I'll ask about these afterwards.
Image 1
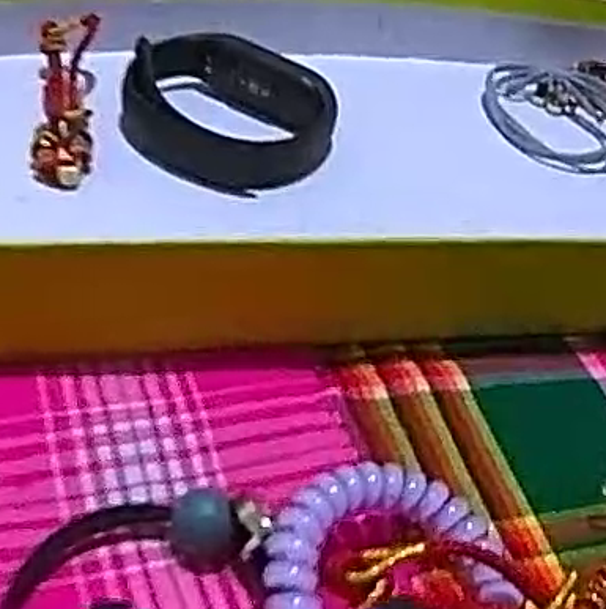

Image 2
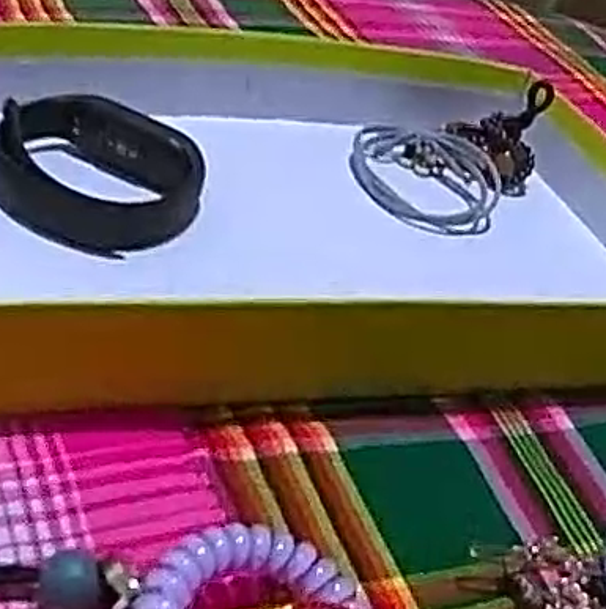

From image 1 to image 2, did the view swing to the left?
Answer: no
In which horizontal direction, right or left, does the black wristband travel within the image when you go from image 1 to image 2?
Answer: left
